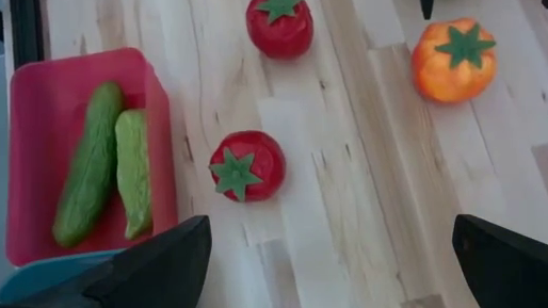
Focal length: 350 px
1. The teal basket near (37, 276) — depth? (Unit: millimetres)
286 millimetres
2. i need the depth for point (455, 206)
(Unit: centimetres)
32.2 centimetres
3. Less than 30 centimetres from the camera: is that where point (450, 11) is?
No
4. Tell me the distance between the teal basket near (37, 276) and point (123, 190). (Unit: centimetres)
9.2 centimetres
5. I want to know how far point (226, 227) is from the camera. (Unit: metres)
0.344 metres
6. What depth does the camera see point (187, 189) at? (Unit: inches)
14.2 inches
